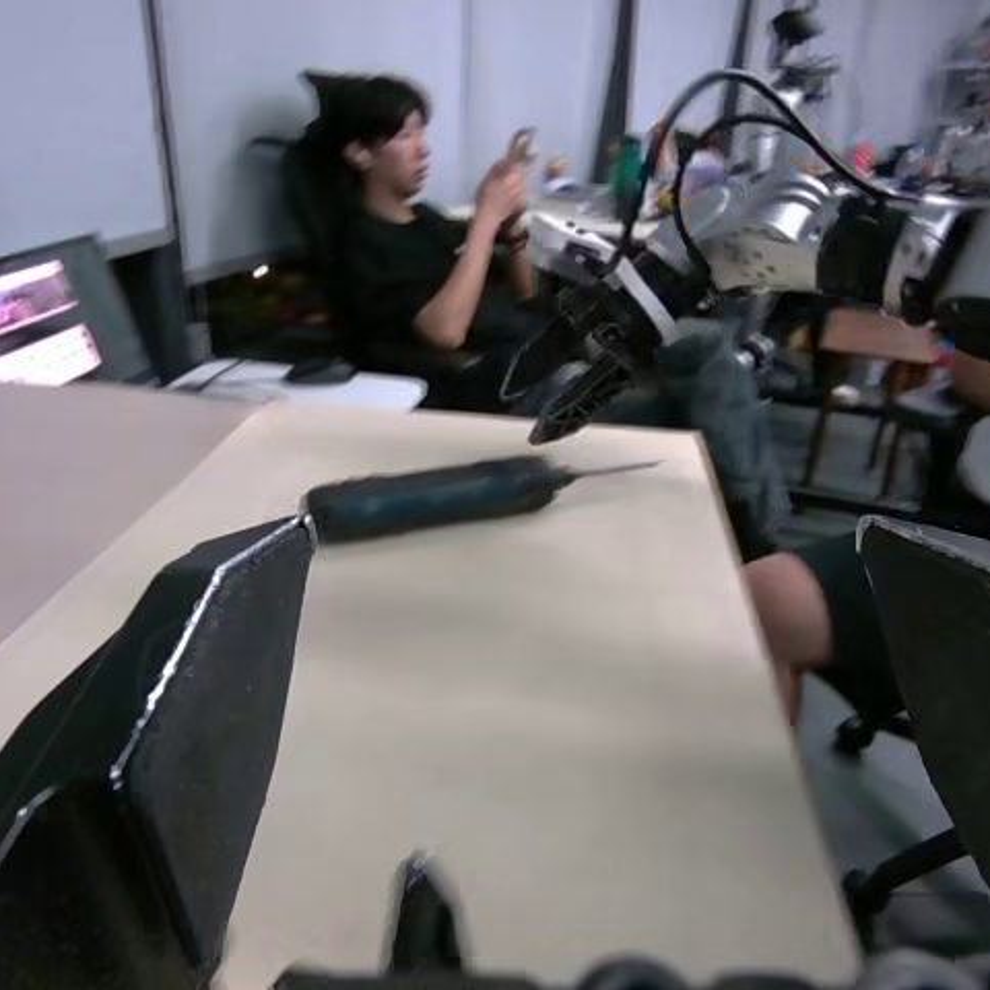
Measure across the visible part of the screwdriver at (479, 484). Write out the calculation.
True span ≈ 3.7 cm
Edge pixels: (476, 463), (485, 518)
Apparent span = √((485 − 476)² + (518 − 463)²) = 56 px
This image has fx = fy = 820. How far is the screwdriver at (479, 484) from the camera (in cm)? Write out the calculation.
Depth = focal length × true span / apparent span = 820 × 3.7 / 56 = 54.2 cm
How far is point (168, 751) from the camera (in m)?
0.064
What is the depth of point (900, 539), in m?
0.090
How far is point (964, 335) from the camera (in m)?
0.399
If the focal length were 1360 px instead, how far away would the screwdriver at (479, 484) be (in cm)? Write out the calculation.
Depth = focal length × true span / apparent span = 1360 × 3.7 / 56 = 89.9 cm
